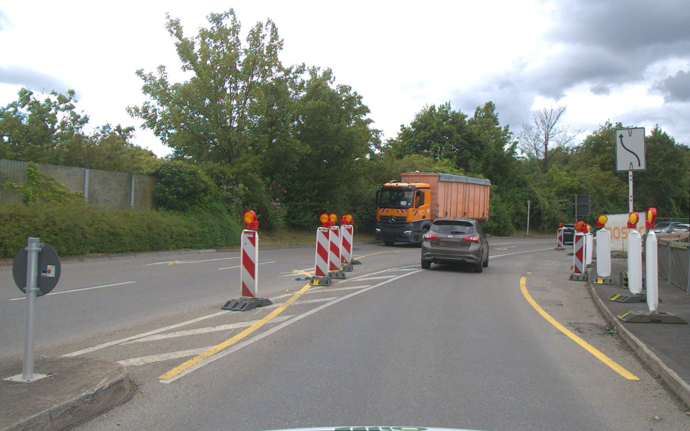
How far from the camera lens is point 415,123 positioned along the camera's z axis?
172ft

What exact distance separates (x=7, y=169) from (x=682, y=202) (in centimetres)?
6995

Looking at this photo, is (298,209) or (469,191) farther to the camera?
(469,191)

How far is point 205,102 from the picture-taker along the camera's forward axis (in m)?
29.3

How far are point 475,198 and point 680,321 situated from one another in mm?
27319

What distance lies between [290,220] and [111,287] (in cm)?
1894

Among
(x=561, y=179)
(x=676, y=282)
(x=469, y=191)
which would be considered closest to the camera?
(x=676, y=282)

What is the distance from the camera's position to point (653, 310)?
26.4ft

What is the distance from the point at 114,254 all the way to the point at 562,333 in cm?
1361

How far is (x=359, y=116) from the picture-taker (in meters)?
39.4

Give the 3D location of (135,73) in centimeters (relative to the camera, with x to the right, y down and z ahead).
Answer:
(-924, -565, 2489)

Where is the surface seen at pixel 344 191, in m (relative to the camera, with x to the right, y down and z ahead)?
(-0.40, -1.18, 35.34)

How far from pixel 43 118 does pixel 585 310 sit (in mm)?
16474

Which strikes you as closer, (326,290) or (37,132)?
(326,290)

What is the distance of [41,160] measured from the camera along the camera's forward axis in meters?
17.6

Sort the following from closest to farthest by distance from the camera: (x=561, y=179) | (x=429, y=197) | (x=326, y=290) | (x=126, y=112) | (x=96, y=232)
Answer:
(x=326, y=290)
(x=96, y=232)
(x=126, y=112)
(x=429, y=197)
(x=561, y=179)

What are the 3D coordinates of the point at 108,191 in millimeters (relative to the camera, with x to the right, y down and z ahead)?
(-8163, -666, 19577)

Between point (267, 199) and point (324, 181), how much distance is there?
4808 mm

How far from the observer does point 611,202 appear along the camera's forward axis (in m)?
60.8

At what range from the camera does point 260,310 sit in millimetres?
8799

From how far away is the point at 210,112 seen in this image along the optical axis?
25.4 m

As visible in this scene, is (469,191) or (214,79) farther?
(469,191)

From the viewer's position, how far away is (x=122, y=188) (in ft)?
66.1
